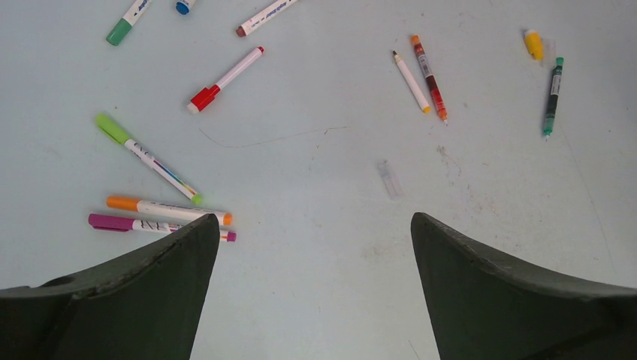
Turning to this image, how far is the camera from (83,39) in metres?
0.363

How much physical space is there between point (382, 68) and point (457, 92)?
0.097 m

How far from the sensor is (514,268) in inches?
3.26

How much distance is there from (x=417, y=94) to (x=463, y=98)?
62 mm

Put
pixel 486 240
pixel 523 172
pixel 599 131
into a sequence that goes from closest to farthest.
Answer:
pixel 486 240
pixel 523 172
pixel 599 131

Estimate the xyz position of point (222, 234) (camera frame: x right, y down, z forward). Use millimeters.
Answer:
(-98, 54, 323)

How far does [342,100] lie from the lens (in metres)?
0.380

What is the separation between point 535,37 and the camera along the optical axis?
420 mm

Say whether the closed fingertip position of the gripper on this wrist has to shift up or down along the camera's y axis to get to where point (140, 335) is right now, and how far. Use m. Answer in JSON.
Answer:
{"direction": "down", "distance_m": 0.022}

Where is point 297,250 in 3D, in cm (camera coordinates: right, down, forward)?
(-2.4, 7.3, 33.5)

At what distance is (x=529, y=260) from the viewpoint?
36.0 cm

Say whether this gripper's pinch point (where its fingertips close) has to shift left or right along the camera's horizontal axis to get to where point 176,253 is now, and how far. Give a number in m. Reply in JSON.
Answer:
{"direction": "left", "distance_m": 0.044}

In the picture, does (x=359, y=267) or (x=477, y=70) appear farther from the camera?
(x=477, y=70)

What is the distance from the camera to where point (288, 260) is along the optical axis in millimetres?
332

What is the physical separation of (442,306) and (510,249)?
30.4cm

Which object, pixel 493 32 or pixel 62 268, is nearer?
pixel 62 268

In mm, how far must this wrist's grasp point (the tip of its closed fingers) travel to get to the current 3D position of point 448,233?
60

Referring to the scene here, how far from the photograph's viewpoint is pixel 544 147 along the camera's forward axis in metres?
0.395

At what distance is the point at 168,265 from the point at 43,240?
0.310m

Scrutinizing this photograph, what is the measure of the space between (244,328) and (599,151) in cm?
47.2

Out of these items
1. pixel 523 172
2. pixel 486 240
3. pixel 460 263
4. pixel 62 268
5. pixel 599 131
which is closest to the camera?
pixel 460 263

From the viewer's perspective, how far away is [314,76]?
38.3cm

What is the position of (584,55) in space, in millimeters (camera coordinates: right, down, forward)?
(358, -171, 434)

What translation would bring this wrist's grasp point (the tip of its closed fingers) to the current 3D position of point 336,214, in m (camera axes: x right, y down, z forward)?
(0.020, 0.019, 0.199)

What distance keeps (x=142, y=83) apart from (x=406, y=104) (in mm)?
304

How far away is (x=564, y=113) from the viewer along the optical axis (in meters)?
0.410

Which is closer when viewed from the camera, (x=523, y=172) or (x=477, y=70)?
(x=523, y=172)
